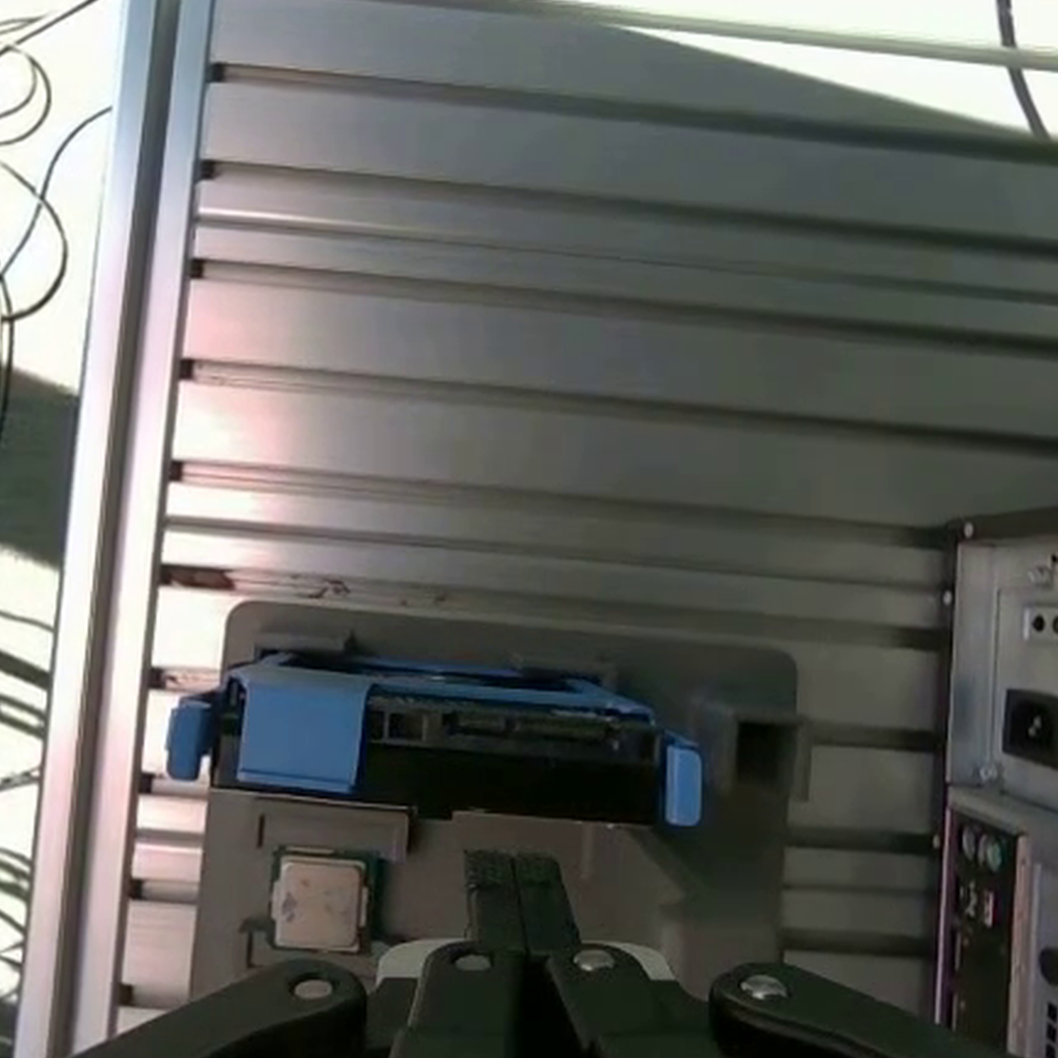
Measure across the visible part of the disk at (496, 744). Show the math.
Real size: about 11.3 cm
Opposite edges: (172, 712), (699, 765)
Apparent size = sqrt((699 - 172)^2 + (765 - 712)^2) = 530 px
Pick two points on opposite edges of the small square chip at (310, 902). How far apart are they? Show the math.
Real size: about 3.4 cm
Opposite edges: (272, 902), (367, 902)
Apparent size = 367 - 272 = 95 px
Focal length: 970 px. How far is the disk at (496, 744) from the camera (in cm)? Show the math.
Depth = focal length * real size / apparent size = 970 * 11.3 / 530 = 20.7 cm
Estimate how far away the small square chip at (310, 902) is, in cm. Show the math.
Depth = focal length * real size / apparent size = 970 * 3.4 / 95 = 34.7 cm
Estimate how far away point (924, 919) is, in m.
0.372
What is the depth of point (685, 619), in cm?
37.6
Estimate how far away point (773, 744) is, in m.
0.340
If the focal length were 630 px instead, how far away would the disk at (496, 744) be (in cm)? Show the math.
Depth = focal length * real size / apparent size = 630 * 11.3 / 530 = 13.4 cm
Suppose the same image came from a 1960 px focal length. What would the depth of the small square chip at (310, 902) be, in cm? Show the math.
Depth = focal length * real size / apparent size = 1960 * 3.4 / 95 = 70.1 cm
